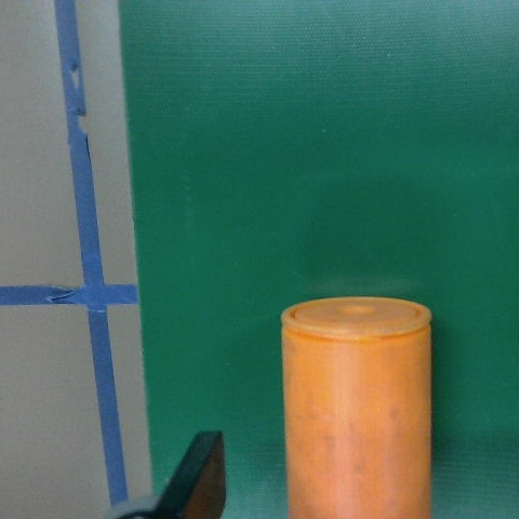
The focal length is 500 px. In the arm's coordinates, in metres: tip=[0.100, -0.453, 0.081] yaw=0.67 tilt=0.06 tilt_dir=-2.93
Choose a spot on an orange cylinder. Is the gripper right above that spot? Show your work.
Orange cylinder: pixel (357, 351)
Going straight down, the gripper lands at: (373, 440)
Gap right in the image ≈ -0.003 m
Gap up in the image ≈ 0.036 m
Image right, in the arm's axes = (cos(yaw), sin(yaw)) = (cos(0.67), sin(0.67)) = (0.784, 0.621)
Image up, in the arm's axes = (-sin(yaw), cos(yaw)) = (-0.621, 0.784)
Move = gap right · image right + gap up · image up = -0.003 · (0.784, 0.621) + 0.036 · (-0.621, 0.784) = (-0.025, 0.026) m
New position = tip + move = (0.100, -0.453) + (-0.025, 0.026) = (0.075, -0.427) m
Length of the move = √((-0.025)² + 0.026²) = 0.036 m
Lined up (within 0.02 m)? 0.036 ≥ 0.02, so no
